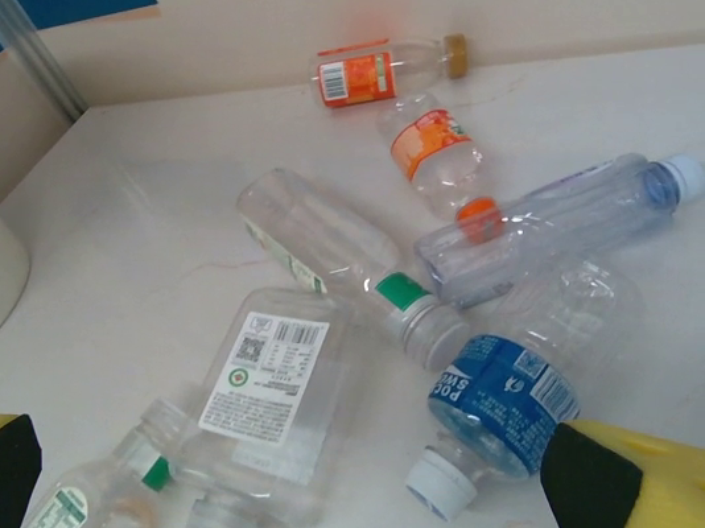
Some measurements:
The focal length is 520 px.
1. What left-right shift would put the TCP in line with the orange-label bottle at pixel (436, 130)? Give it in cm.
right by 11.8
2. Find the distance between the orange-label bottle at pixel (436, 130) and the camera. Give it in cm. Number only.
41.3
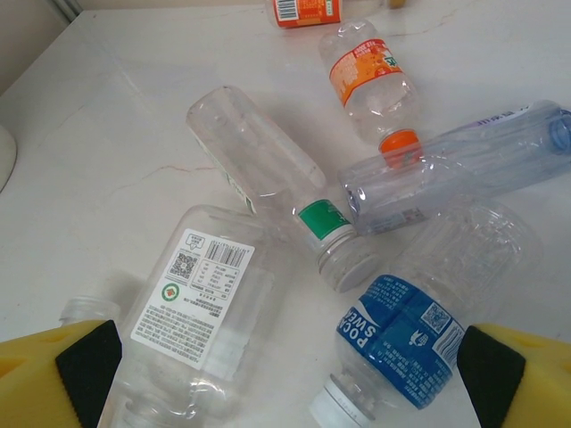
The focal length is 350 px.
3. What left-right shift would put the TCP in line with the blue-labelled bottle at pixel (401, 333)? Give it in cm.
right by 5.8
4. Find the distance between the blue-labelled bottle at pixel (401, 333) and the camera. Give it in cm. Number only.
17.6
